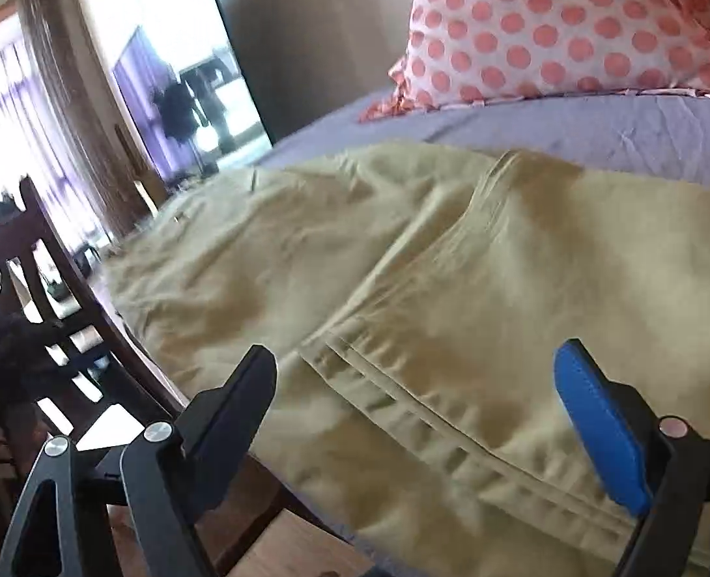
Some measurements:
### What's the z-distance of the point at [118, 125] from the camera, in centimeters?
275 cm

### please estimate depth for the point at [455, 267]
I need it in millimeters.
213 mm

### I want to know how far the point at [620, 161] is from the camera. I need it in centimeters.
23 cm

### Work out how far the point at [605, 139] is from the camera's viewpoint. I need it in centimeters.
26 cm

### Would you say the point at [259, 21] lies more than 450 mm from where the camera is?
yes

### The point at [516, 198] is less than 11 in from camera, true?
yes

